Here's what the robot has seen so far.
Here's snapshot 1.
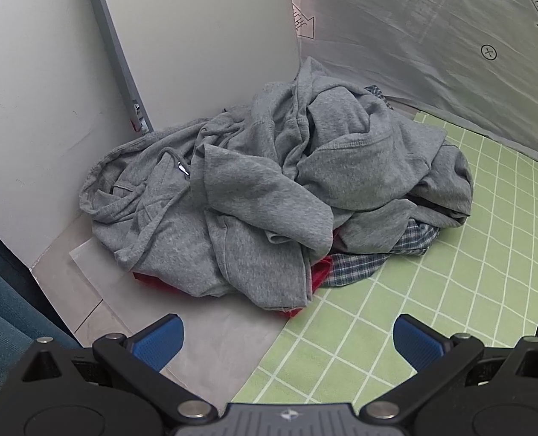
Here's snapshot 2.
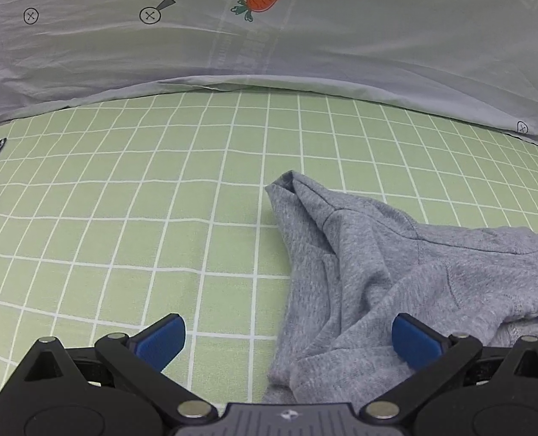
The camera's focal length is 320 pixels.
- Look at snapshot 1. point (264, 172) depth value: 28.0 centimetres
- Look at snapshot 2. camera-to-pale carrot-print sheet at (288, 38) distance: 36.6 centimetres
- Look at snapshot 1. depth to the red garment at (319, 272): 31.1 centimetres
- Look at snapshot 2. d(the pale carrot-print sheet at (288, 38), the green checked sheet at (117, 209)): 29.3 centimetres
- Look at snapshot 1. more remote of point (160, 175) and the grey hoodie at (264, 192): point (160, 175)
